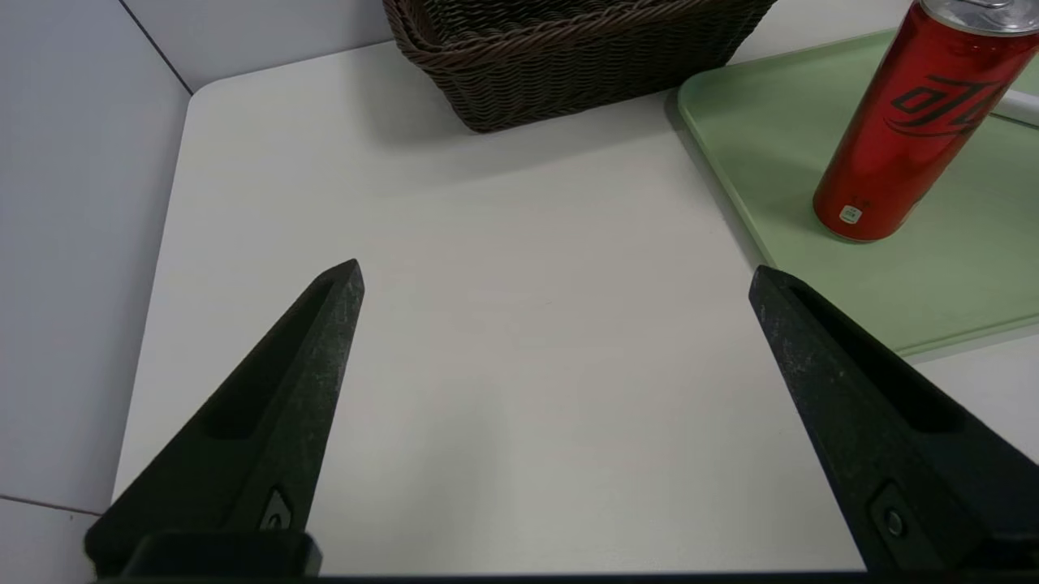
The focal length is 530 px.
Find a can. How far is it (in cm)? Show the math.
Position in the image: (909, 130)
Edge pixels: (876, 70), (967, 141)
Size in pixels = √((967 − 876)² + (141 − 70)²) = 115 px
Physical size ≈ 5.9 cm
Distance from the camera = focal length × physical size ÷ size in pixels = 530 × 5.9 ÷ 115 = 27.2 cm
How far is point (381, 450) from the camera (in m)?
0.308
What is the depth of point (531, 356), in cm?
32.8
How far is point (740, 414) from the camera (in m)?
0.295
